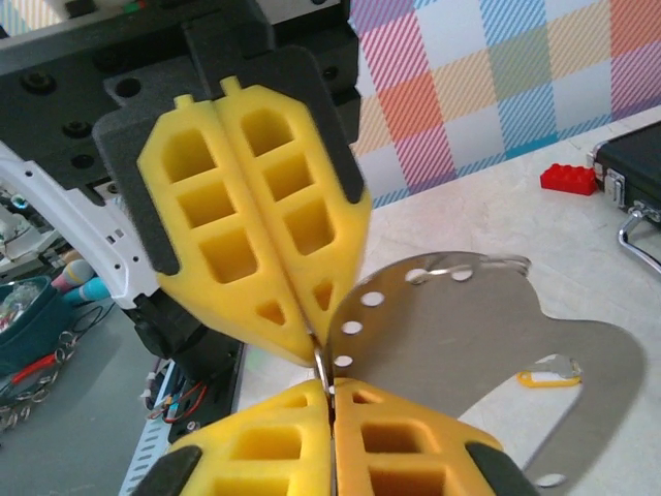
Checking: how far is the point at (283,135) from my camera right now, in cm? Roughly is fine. 10cm
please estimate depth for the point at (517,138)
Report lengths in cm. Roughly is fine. 69cm
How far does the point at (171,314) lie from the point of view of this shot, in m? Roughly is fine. 0.42m
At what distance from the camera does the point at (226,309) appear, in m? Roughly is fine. 0.09m
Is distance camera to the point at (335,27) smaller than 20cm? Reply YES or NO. YES
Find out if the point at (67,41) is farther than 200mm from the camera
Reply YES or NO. NO
